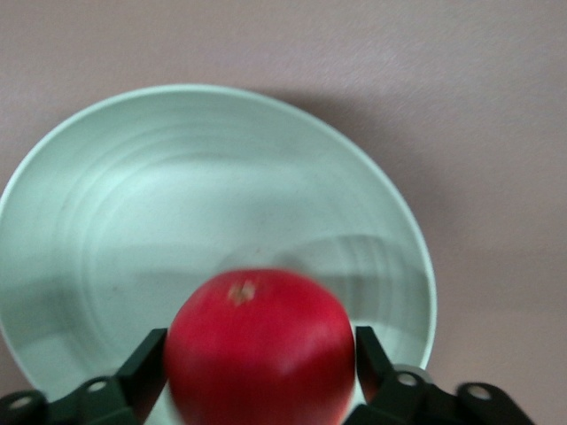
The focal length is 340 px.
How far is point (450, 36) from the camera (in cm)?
15.1
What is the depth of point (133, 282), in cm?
19.3
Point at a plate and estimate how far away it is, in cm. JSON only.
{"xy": [168, 186], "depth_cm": 17.5}
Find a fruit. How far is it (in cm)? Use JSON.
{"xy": [259, 353], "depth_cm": 10.2}
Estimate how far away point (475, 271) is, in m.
0.181
